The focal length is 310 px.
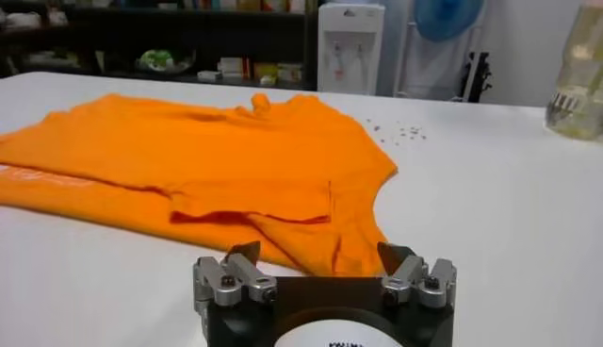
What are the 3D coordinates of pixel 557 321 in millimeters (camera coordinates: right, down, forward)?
(171, 99, 208)

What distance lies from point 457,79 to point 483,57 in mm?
189

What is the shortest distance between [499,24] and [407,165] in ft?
5.387

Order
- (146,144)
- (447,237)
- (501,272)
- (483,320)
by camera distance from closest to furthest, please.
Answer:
(483,320) < (501,272) < (447,237) < (146,144)

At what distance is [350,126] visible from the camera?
461mm

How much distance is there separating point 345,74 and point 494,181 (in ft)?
4.237

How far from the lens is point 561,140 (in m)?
0.434

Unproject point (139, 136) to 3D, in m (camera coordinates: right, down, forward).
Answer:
(-0.243, -0.057, 0.451)

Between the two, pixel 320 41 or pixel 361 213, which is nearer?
pixel 361 213

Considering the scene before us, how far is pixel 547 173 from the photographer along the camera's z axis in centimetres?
36.3

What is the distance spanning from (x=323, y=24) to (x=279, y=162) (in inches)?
48.65

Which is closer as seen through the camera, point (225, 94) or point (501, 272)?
point (501, 272)

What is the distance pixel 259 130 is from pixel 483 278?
1.116 ft

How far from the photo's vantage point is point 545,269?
24.5cm

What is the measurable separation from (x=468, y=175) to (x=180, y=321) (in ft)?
1.086

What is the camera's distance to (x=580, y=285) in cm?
23.2

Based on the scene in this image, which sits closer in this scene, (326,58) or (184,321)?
(184,321)

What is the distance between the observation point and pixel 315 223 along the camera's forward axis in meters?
0.287

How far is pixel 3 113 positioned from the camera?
0.536 meters

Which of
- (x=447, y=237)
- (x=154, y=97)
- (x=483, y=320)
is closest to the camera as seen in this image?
(x=483, y=320)

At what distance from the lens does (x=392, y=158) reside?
394mm

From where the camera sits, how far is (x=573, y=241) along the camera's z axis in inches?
10.62

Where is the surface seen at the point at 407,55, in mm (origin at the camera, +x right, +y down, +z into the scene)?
(579, -676, 1738)
